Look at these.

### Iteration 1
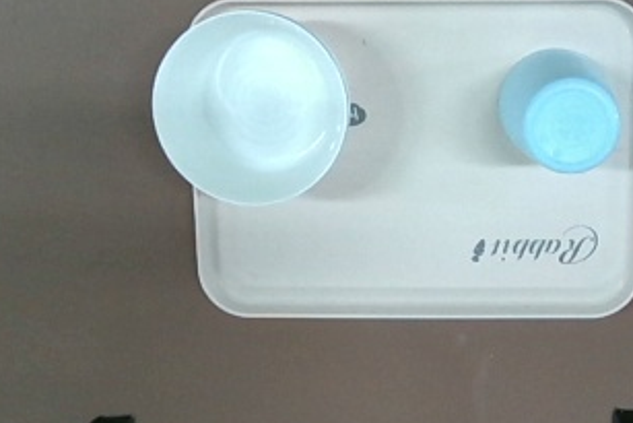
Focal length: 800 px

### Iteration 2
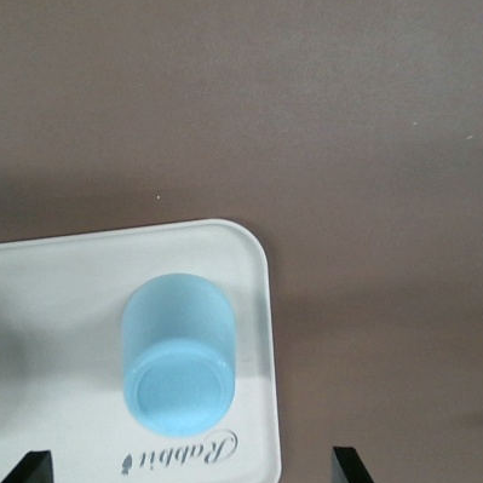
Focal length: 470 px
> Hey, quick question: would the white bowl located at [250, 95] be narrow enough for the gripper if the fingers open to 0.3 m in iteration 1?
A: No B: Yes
B
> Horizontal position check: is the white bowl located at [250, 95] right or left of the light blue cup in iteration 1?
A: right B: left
B
